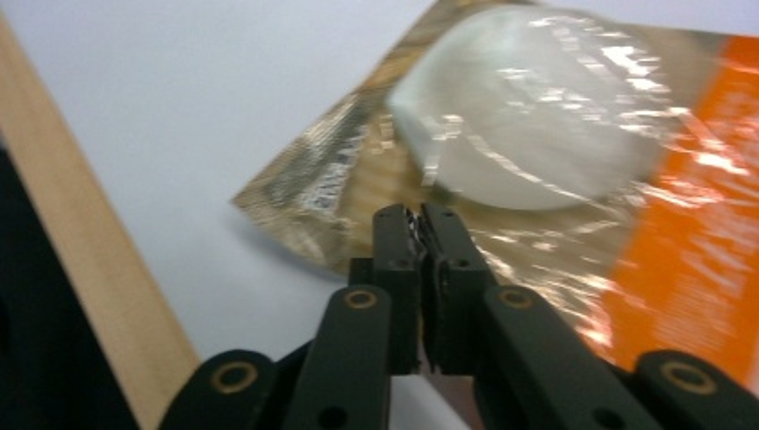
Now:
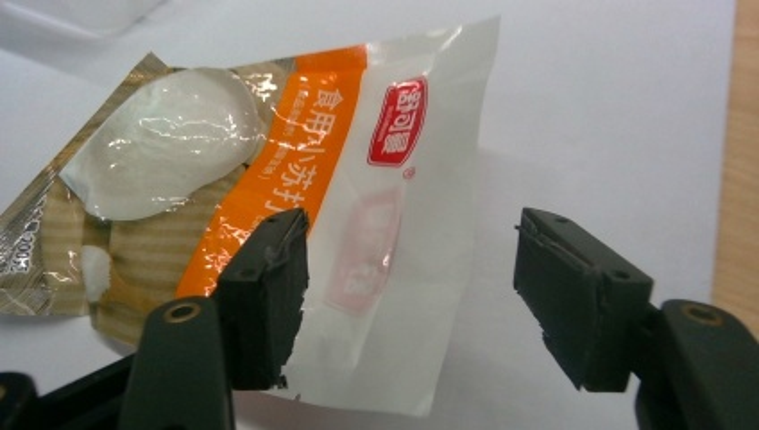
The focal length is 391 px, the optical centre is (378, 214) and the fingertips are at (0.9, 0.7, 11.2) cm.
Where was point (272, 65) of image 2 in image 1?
[683, 37]
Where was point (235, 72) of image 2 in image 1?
[623, 30]
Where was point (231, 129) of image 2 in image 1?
[630, 119]
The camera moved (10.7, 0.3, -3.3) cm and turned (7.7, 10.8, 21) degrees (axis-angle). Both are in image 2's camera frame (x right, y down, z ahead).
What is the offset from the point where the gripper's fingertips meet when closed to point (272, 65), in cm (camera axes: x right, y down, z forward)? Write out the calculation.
Same point in image 1: (683, 37)
Lens distortion: small
With the camera's turn undone = (683, 37) rotated by (-7.7, -10.8, -21) degrees = (507, 41)
Parallax in x = 507 - 272 = 235 px
Pixels from centre = 507 - 378 = 129 px
Depth = (focal length · move right - pixels from centre · move ahead) / parallax = (391 · 10.7 - 129 · (-3.3)) / 235 = (4183.7 - (-425.7)) / 235 = 4609.4 / 235 = 19.6 cm
Right of the camera = (x - centre x) · depth / focal length = (272 - 378) · 19.6 / 391 = -5.3 cm
Down from the camera = (y - centre y) · depth / focal length = (65 - 214) · 19.6 / 391 = -7.5 cm
Offset = (right, down, depth) - fingertips = (-5.3, -7.5, 19.6) - (0.9, 0.7, 11.2) = (-6.2, -8.2, 8.4) cm
Between the fingers? no
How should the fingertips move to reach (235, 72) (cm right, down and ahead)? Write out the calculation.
Same point in image 1: (623, 30)
Lens distortion: small
With the camera's turn undone = (623, 30) rotated by (-7.7, -10.8, -21) degrees = (461, 49)
Parallax in x = 461 - 235 = 226 px
Pixels from centre = 461 - 378 = 83 px
Depth = (focal length · move right - pixels from centre · move ahead) / parallax = (391 · 10.7 - 83 · (-3.3)) / 226 = (4183.7 - (-273.9)) / 226 = 4457.6 / 226 = 19.7 cm
Right of the camera = (x - centre x) · depth / focal length = (235 - 378) · 19.7 / 391 = -7.2 cm
Down from the camera = (y - centre y) · depth / focal length = (72 - 214) · 19.7 / 391 = -7.2 cm
Offset = (right, down, depth) - fingertips = (-7.2, -7.2, 19.7) - (0.9, 0.7, 11.2) = (-8.1, -7.9, 8.5) cm
Between the fingers? no
